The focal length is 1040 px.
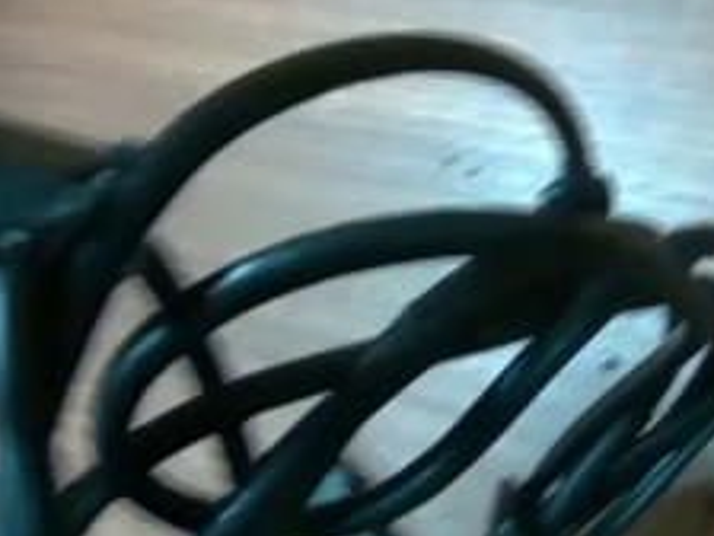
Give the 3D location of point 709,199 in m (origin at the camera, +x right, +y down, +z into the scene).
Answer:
(0.094, -0.019, 0.268)

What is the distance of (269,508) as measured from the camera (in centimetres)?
12.8

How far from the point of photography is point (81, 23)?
0.497m

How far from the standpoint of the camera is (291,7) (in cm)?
41.0

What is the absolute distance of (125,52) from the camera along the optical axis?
0.468m

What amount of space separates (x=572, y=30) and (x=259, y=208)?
0.128 metres

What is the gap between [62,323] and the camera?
113 millimetres

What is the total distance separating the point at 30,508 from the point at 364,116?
274mm

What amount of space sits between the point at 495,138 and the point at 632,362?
0.300ft

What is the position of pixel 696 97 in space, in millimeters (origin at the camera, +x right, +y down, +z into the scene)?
(95, -49, 282)

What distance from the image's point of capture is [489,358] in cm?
29.2

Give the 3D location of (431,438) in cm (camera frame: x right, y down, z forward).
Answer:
(2.2, 4.9, 29.8)

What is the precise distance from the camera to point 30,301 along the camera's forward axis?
112 millimetres

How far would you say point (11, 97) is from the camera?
1.679 feet

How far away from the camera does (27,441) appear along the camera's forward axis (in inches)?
4.06
